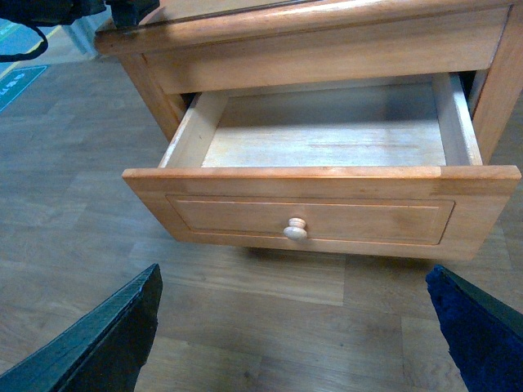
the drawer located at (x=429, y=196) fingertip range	9.1 inches
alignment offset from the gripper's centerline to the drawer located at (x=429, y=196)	right by 5.4 inches and down by 2.7 inches
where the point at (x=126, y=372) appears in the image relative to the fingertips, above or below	below
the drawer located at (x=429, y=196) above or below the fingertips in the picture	above
